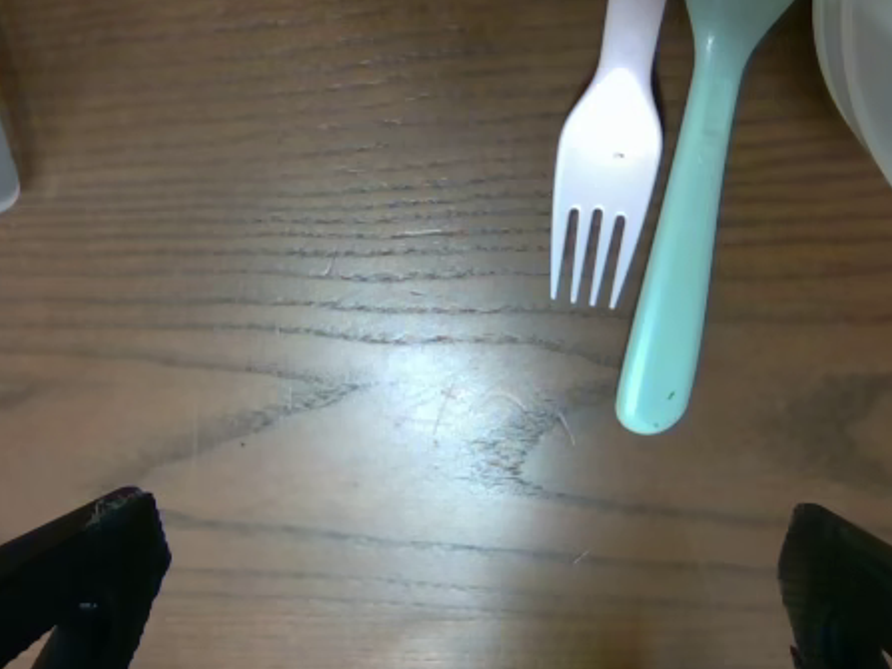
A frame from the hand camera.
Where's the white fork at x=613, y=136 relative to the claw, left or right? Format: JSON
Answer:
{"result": "right"}
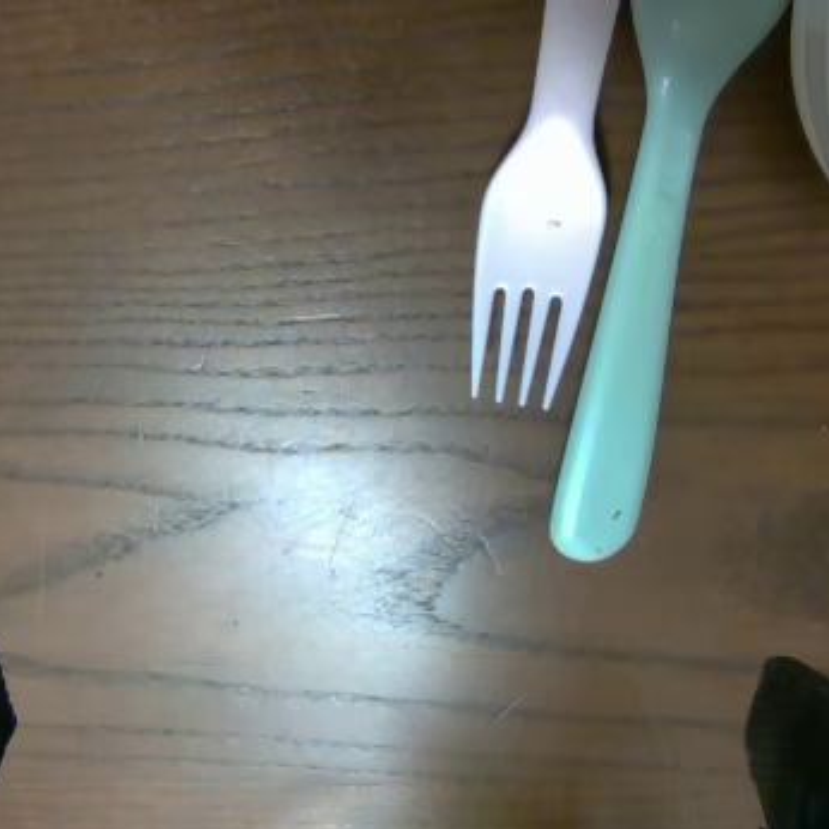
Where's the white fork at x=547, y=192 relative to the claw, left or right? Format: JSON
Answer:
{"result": "right"}
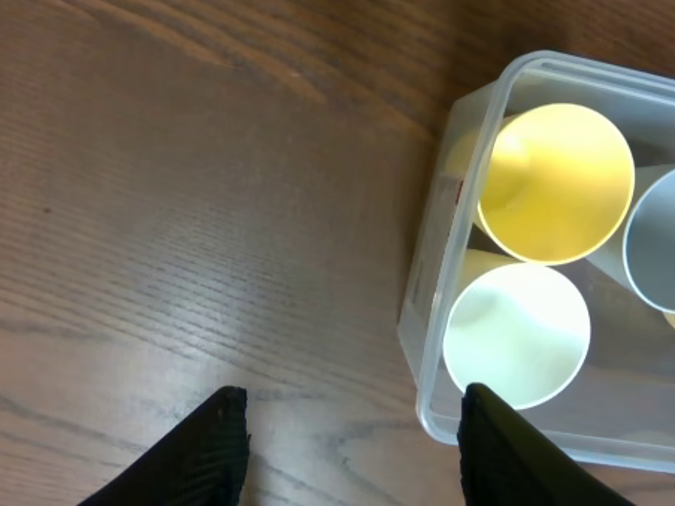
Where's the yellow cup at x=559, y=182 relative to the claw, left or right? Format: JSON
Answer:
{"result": "right"}
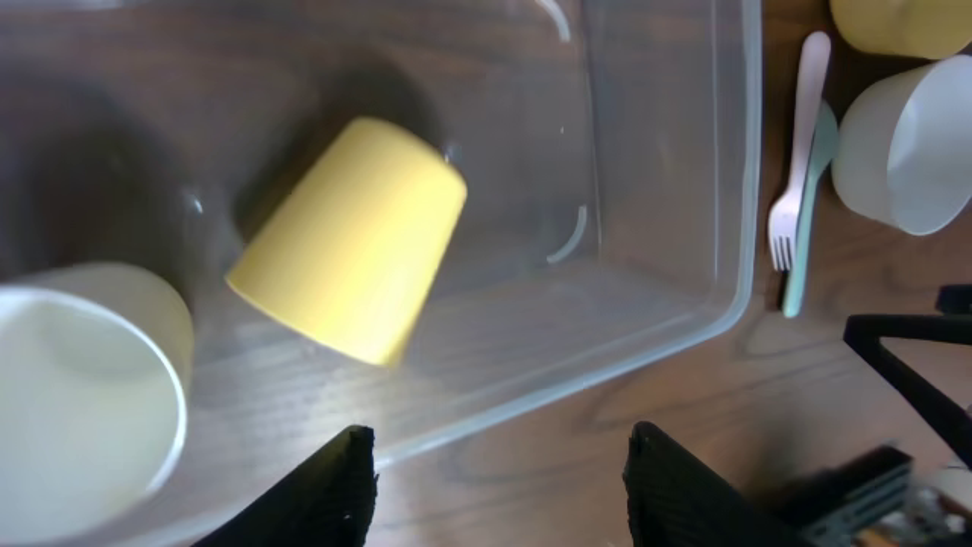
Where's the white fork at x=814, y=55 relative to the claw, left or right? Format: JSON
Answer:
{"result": "right"}
